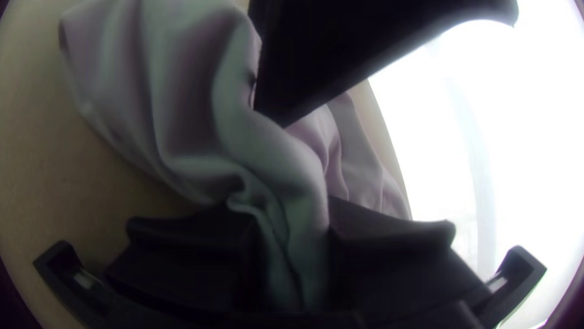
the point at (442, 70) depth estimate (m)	0.372
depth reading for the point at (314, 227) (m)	0.060
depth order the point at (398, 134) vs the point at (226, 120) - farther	point at (398, 134)
